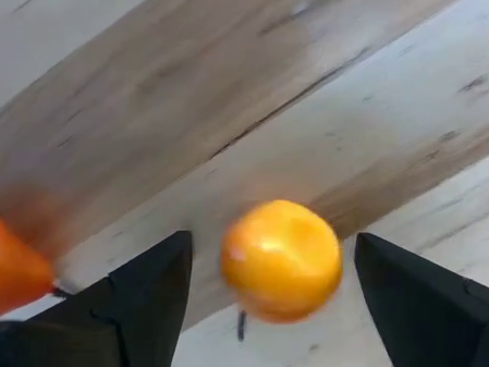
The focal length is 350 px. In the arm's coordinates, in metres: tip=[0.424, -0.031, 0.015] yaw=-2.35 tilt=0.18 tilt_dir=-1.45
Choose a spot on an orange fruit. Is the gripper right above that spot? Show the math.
Orange fruit: at (280, 246)
Spot straight below the gripper: (273, 251)
Offset right in the image ≈ -0.002 m
Offset up in the image ≈ 0.008 m
Image right, in the arm's axes = (cos(yaw), sin(yaw)) = (cos(-2.35), sin(-2.35)) = (-0.703, -0.711)
Image up, in the arm's axes = (-sin(yaw), cos(yaw)) = (0.711, -0.703)
Move = offset right × image right + offset up × image up = -0.002 × (-0.703, -0.711) + 0.008 × (0.711, -0.703) = (0.007, -0.004) m
New position = tip + move = (0.424, -0.031) + (0.007, -0.004) = (0.431, -0.035) m
Length of the move = √(0.007² + (-0.004)²) = 0.008 m
Lined up (within 0.02 m)? 0.008 < 0.02, so yes
